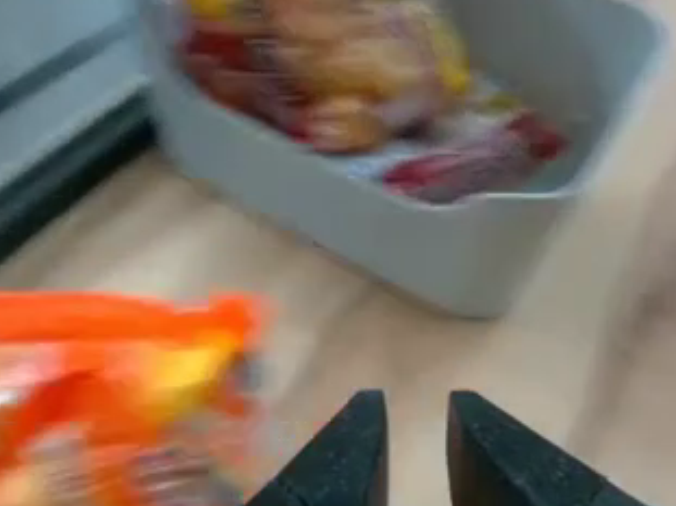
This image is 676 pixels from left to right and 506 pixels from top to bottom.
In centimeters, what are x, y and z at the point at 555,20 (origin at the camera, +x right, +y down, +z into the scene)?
(9.8, -10.4, 32.0)

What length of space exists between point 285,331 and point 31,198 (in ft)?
0.399

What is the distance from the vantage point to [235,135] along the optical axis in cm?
28.2

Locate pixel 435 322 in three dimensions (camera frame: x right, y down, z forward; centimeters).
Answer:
(4.0, 2.9, 28.9)

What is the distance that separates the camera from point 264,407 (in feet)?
0.850

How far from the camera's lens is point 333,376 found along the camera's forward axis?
269mm

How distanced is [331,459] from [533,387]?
0.210 m

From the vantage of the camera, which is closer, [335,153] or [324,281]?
[335,153]

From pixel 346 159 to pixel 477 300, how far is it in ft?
0.246

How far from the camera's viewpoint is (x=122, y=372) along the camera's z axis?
13.1 cm

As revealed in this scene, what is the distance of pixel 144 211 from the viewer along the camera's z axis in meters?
0.319

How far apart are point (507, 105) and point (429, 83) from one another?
6.0 centimetres

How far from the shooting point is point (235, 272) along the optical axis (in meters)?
0.299

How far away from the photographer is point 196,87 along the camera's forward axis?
0.957 feet

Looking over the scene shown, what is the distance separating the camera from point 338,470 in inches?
2.96

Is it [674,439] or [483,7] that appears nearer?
[674,439]

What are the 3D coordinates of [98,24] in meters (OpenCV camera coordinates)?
(-0.641, -0.610, 1.939)

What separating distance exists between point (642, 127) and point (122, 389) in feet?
1.097

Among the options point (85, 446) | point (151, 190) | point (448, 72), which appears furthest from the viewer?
point (151, 190)

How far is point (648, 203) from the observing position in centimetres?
34.2

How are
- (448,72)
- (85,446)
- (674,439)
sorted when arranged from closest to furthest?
(85,446)
(674,439)
(448,72)

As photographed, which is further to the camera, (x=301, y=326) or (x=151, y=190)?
(x=151, y=190)

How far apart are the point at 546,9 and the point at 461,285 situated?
0.455 feet
